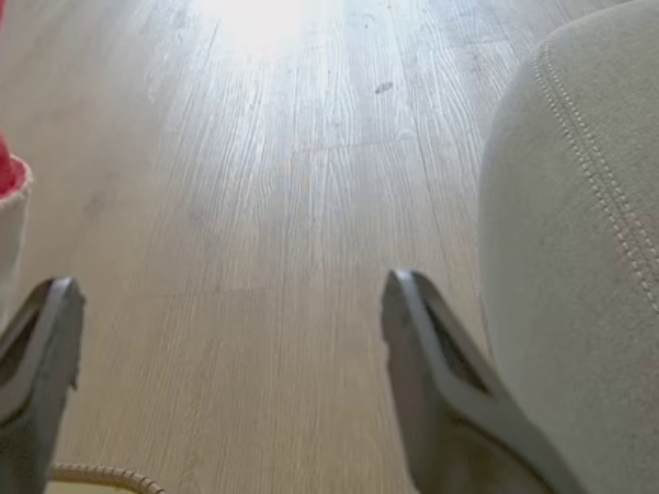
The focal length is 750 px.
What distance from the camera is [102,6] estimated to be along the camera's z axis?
1.786 metres

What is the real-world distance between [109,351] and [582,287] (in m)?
0.570

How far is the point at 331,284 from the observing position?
853 mm

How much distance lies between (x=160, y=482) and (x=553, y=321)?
0.412 meters

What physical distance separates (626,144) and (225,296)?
54.8 centimetres

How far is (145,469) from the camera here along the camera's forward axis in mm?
678

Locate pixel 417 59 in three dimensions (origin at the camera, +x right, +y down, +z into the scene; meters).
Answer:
(0.147, -0.316, 1.282)

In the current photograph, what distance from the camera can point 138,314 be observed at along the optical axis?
845 millimetres

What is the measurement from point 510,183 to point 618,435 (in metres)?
0.212

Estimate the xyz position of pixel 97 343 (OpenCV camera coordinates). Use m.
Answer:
(-0.255, 0.108, 0.814)

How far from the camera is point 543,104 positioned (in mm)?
469

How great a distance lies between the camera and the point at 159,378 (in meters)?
0.762

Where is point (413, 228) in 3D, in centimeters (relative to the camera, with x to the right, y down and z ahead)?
(9.6, -2.1, 91.6)

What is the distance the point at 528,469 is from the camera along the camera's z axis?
78 millimetres

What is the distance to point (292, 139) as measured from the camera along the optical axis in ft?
3.683

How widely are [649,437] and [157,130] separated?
3.376 feet

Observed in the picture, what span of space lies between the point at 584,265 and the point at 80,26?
1.568 meters

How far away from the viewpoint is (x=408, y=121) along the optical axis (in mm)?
1124
